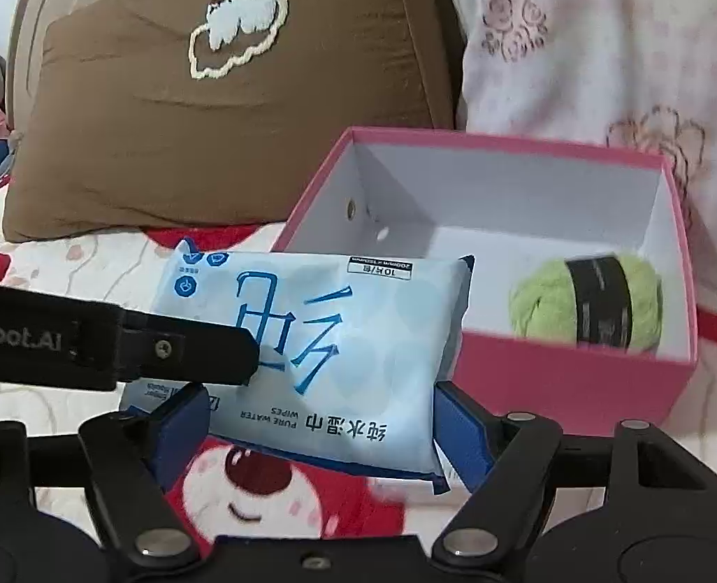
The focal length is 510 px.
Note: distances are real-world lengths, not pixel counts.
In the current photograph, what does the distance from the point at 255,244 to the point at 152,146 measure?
0.172 meters

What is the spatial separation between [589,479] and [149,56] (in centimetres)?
64.4

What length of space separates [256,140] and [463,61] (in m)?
0.223

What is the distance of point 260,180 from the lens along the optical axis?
1.731 feet

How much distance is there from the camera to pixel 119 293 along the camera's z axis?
52.8 cm

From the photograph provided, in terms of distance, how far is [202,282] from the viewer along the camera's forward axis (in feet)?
0.512

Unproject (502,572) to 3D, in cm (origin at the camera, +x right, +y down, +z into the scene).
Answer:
(1.8, 3.4, 5.6)

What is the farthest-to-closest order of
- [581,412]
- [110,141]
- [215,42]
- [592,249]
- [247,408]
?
[110,141] → [215,42] → [592,249] → [581,412] → [247,408]

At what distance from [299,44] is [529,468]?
47.2 cm

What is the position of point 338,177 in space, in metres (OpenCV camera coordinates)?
(-0.017, -0.100, 0.450)

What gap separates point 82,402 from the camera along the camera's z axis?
0.427m

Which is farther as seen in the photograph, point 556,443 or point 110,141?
point 110,141

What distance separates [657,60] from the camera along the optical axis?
34.9cm

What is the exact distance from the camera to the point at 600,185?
409 millimetres

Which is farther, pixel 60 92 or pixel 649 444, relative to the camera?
pixel 60 92

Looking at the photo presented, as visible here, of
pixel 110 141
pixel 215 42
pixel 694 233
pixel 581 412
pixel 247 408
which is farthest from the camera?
pixel 110 141

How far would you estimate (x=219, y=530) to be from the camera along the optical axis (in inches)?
12.90

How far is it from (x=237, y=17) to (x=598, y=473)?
1.754 ft

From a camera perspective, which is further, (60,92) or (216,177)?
(60,92)

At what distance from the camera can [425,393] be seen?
126 millimetres

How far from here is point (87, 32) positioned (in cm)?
61.9

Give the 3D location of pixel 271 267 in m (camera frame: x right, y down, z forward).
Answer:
(-0.026, -0.007, 0.154)

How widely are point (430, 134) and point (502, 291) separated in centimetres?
14.8
